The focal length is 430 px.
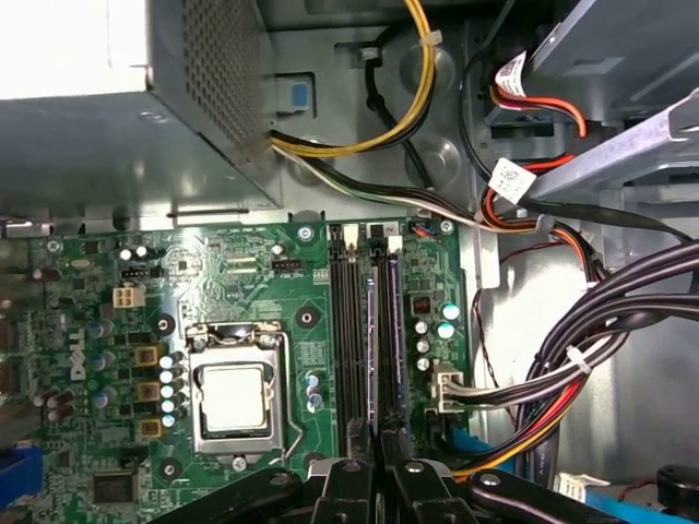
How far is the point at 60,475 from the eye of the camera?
0.734 ft

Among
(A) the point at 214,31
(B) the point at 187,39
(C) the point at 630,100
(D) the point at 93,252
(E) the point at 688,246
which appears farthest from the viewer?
(D) the point at 93,252

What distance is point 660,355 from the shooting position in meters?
0.24

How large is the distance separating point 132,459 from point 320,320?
122 mm

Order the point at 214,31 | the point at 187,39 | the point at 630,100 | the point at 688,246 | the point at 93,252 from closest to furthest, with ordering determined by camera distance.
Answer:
the point at 187,39 < the point at 214,31 < the point at 688,246 < the point at 630,100 < the point at 93,252

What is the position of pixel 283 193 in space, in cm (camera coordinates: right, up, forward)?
(-3.5, 4.1, 23.7)

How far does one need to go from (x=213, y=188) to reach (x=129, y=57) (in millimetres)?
95

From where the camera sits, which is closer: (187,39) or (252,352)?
(187,39)

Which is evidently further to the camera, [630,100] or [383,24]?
[383,24]

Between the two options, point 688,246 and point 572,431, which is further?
point 572,431

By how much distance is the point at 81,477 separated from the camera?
22.3cm

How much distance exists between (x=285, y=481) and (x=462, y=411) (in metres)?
0.12

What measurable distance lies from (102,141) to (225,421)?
0.15 metres

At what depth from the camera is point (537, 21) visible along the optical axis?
6.23 inches

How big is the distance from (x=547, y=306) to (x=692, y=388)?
9.5cm

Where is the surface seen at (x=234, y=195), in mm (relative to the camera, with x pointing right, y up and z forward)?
(-51, 32, 195)

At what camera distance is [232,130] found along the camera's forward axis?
5.68 inches

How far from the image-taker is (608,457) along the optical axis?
239mm

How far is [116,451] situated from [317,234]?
15.5cm

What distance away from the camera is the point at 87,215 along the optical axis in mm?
225

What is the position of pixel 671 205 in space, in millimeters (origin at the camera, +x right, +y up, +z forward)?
(137, 26, 181)

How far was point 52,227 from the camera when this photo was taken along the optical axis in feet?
0.77

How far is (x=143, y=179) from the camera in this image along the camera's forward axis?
6.10 inches
